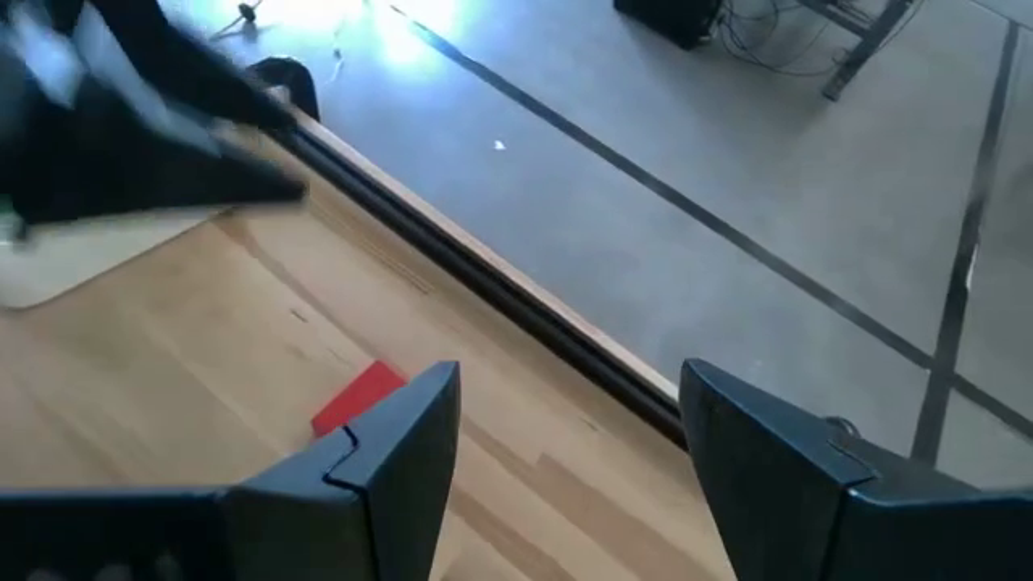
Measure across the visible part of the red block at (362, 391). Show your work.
True size ≈ 6.2 cm
Endpoints: (314, 427), (392, 370)
Size in the image = √((392 − 314)² + (427 − 370)²) = 97 px
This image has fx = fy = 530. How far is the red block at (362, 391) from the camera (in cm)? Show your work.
Distance = focal length × true size / size in the image = 530 × 6.2 / 97 = 33.9 cm
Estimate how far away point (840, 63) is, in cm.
257.7
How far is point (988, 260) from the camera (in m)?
2.087
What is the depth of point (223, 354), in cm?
36.2
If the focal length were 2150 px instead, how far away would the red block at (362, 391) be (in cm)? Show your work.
Distance = focal length × true size / size in the image = 2150 × 6.2 / 97 = 137.4 cm
